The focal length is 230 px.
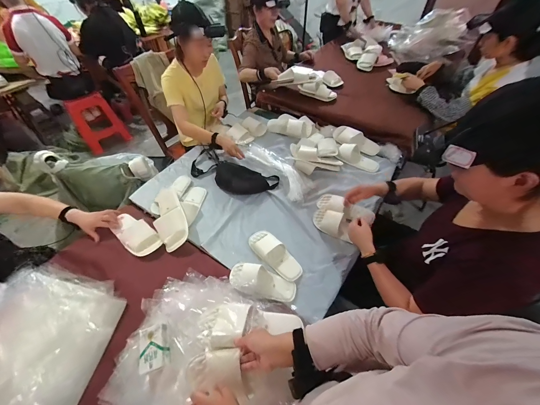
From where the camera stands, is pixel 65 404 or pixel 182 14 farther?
pixel 182 14

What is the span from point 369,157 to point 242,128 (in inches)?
25.36

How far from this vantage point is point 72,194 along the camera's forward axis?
1207mm

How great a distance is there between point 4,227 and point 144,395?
5.603 feet

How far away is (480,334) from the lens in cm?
21.1

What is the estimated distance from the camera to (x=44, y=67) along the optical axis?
1570mm

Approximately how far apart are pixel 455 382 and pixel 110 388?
74.3 cm

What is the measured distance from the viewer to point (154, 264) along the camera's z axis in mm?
809

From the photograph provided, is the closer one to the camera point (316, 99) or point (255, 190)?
point (255, 190)

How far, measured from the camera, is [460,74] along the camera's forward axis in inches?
47.51

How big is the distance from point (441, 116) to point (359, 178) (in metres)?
0.497

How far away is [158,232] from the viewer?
2.813 ft

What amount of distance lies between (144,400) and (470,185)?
934 mm

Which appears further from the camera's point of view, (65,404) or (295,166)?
(295,166)

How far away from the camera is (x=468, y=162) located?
0.452 m

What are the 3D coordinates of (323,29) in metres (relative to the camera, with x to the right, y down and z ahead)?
(0.417, -1.357, 1.781)

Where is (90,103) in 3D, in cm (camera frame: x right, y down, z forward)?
(-143.6, -79.1, 181.7)

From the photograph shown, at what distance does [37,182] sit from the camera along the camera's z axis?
1.782 m

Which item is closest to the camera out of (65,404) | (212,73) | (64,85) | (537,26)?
(65,404)

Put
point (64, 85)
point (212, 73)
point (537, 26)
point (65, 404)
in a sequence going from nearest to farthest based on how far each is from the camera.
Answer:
point (65, 404) < point (537, 26) < point (212, 73) < point (64, 85)

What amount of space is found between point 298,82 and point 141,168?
0.929 metres

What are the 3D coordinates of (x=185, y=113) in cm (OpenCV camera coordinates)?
(-42.1, -44.6, 113.7)

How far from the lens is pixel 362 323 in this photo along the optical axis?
1.288ft
